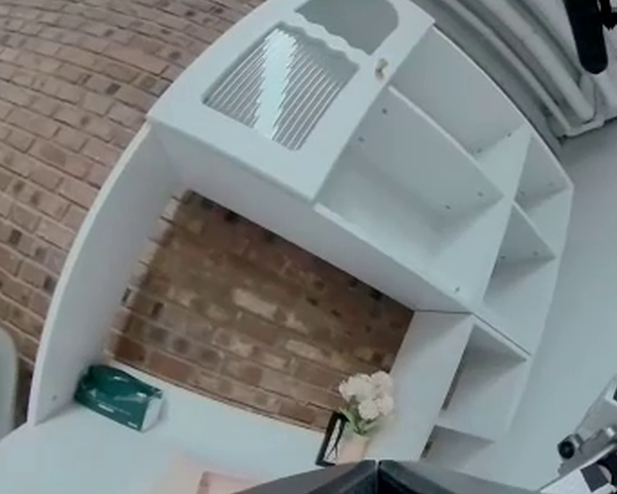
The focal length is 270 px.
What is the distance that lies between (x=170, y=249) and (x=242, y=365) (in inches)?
13.52

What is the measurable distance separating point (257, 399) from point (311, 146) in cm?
61.0

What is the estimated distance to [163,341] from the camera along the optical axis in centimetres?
64.6

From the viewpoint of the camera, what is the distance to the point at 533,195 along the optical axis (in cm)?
84.2

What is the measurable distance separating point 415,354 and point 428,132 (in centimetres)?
53.5

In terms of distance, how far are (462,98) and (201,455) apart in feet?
3.796

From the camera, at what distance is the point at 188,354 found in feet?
2.137

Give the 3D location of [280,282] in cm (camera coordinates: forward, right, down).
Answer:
(73.6, -7.5, 9.1)

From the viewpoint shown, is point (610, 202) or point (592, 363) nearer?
point (592, 363)

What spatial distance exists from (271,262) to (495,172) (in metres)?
0.682

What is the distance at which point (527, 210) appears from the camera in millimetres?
839

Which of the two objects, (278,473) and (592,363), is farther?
(592,363)

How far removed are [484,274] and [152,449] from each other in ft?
2.543

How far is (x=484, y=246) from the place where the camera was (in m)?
0.579

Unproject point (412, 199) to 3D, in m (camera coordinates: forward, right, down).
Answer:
(0.795, 0.300, -0.154)

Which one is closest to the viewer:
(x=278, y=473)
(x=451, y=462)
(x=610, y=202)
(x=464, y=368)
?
(x=278, y=473)

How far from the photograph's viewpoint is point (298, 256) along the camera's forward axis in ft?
2.490

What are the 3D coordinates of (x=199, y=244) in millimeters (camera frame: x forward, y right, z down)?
(712, -275, -14)

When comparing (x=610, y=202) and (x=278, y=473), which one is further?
(x=610, y=202)

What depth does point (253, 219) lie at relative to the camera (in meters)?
0.668

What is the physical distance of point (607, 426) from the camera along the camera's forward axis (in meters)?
0.101

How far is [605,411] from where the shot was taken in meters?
0.106

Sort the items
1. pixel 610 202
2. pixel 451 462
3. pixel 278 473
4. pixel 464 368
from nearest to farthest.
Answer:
pixel 278 473, pixel 451 462, pixel 464 368, pixel 610 202
